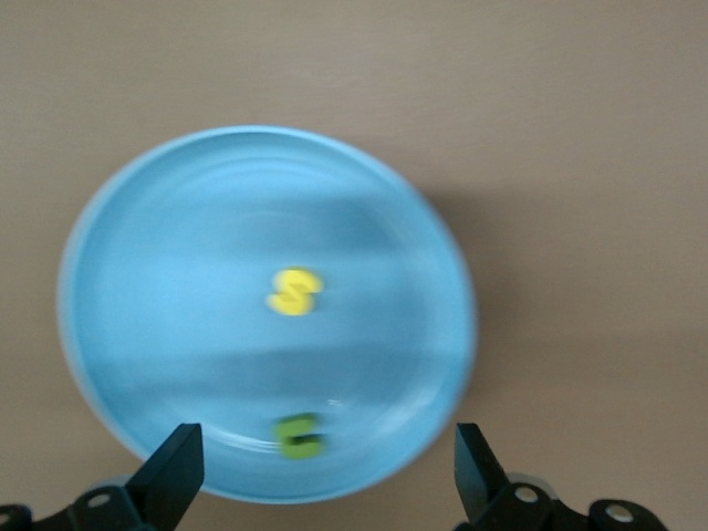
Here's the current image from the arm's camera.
the depth at the blue plate at (133, 221)?
A: 20.3 cm B: 11.3 cm
=> A
What distance is the spot at pixel (240, 199) from the camera at?
A: 92.8 cm B: 43.9 cm C: 20.7 cm
=> C
What depth does the camera see the spot at pixel (227, 282) at?
A: 14.9 cm B: 21.9 cm
=> B
Distance of the spot at pixel (460, 89) from the lens?
A: 20.1 cm B: 43.9 cm C: 9.2 cm
=> A
Depth estimate for the spot at pixel (187, 260), please.
A: 21.6 cm B: 45.1 cm
=> A
Need to know the nearer one: the spot at pixel (594, 506) or the spot at pixel (349, 483).
A: the spot at pixel (349, 483) B: the spot at pixel (594, 506)
=> B
